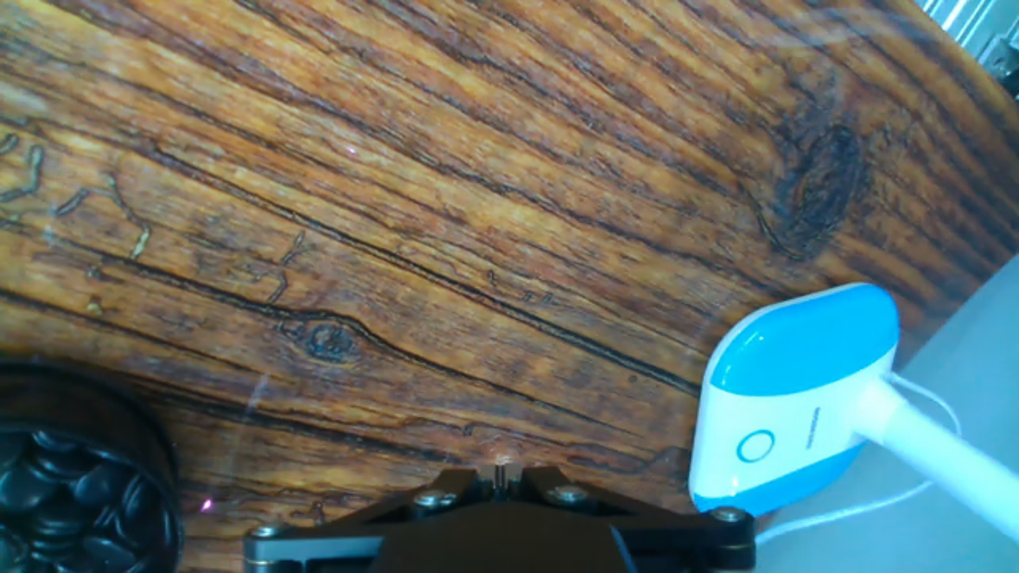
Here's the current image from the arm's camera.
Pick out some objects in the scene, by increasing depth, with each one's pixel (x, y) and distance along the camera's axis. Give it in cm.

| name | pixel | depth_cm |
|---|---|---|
| black round container | [89, 476] | 26.8 |
| blue and white lamp | [793, 392] | 45.8 |

